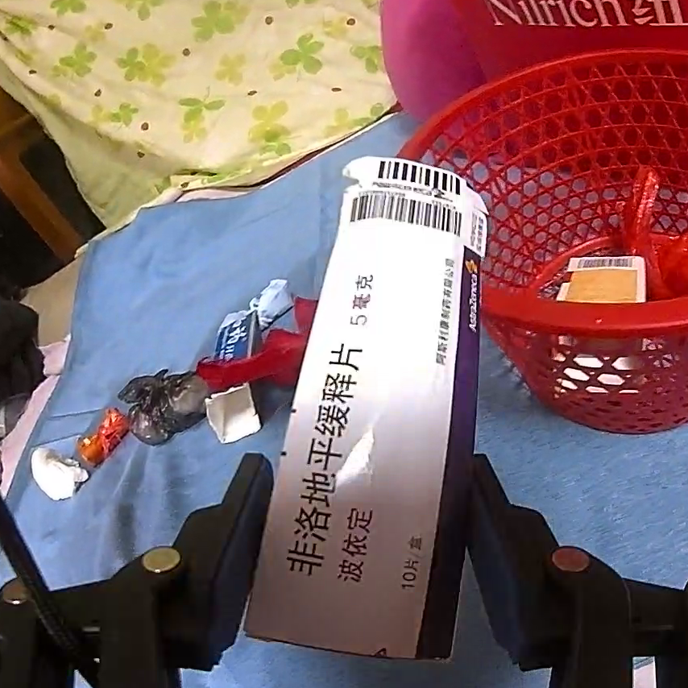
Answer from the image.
Question: Which side of the orange wrapper located at (105, 434), right or left in the camera view, faces away from the blue-white packet located at (242, 332)?
Answer: Left

Question: Seen from the camera, is the motion right or left when the hand shifts sideways from where the blue-white packet located at (242, 332) is to where the orange wrapper located at (105, 434) is?
Answer: Left

